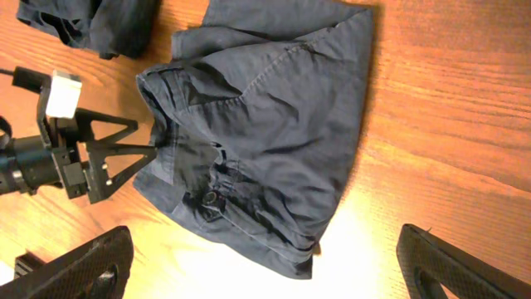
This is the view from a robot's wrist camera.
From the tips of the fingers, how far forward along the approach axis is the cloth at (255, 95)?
20.5 centimetres

